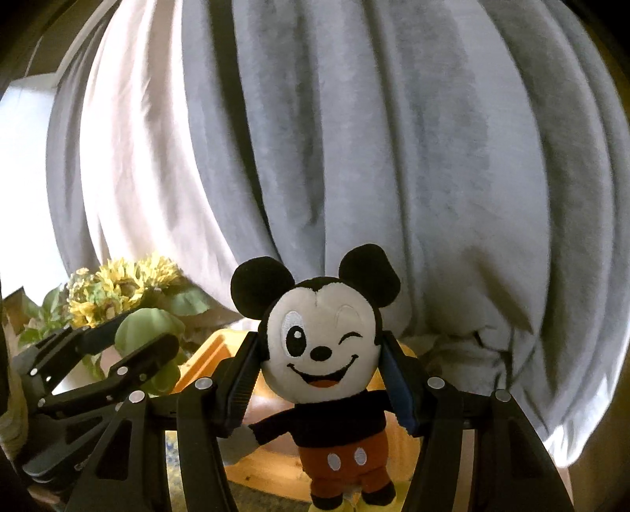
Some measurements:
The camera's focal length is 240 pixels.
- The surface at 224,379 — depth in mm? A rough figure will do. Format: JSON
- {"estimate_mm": 77}
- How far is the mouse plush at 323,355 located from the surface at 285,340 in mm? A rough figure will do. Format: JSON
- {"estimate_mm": 17}
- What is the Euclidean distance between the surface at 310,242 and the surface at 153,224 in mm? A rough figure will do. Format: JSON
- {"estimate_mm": 350}
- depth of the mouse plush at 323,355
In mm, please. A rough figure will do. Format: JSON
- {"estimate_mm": 95}
